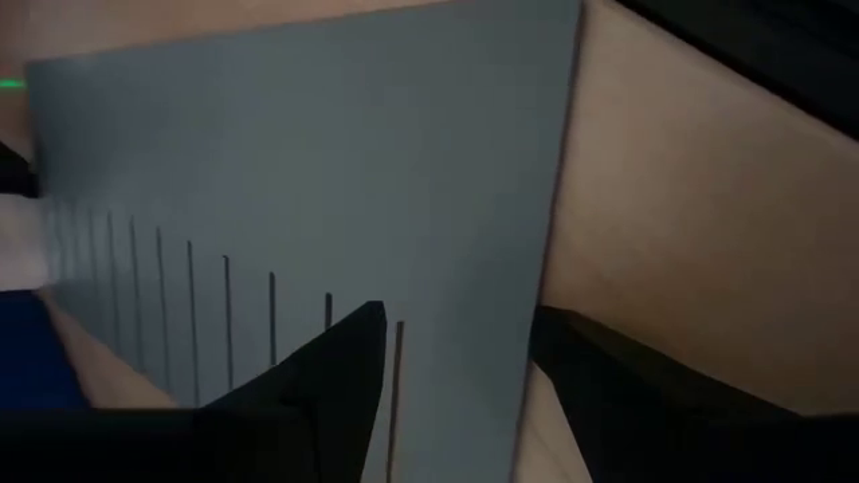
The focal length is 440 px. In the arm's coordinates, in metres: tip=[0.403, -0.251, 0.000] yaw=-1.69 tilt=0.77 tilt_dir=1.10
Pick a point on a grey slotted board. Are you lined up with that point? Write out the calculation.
Grey slotted board: at (329, 152)
Going straight down, the gripper lands at: (478, 319)
Error right in the image ≈ -0.054 m
Error up in the image ≈ 0.046 m
Image right, in the arm's axes = (cos(yaw), sin(yaw)) = (cos(-1.69), sin(-1.69)) = (-0.119, -0.993)
Image up, in the arm's axes = (-sin(yaw), cos(yaw)) = (0.993, -0.119)
Move = error right × image right + error up × image up = -0.054 × (-0.119, -0.993) + 0.046 × (0.993, -0.119) = (0.052, 0.048) m
Goal = tip + move = (0.403, -0.251) + (0.052, 0.048) = (0.455, -0.203) m
Distance to move = √(0.052² + 0.048²) = 0.071 m
Lined up (within 0.02 m)? 0.071 ≥ 0.02, so no
